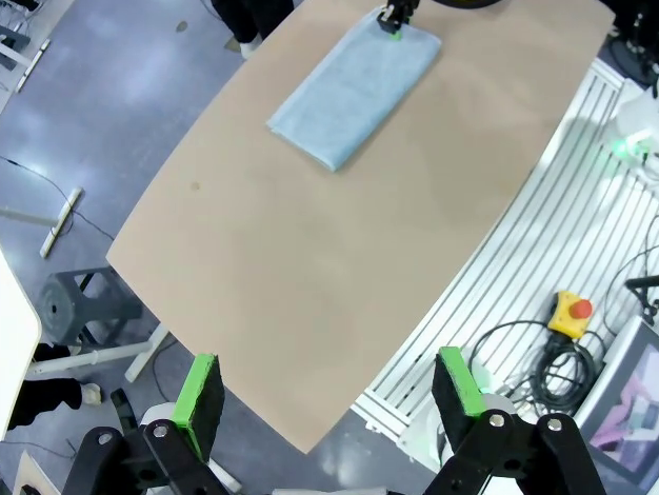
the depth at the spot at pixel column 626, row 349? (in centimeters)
About 60.2cm.
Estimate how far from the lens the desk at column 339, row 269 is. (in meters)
About 0.658m.
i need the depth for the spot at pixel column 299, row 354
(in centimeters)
About 65.4cm.
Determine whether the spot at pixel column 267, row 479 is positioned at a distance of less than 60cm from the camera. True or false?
False.
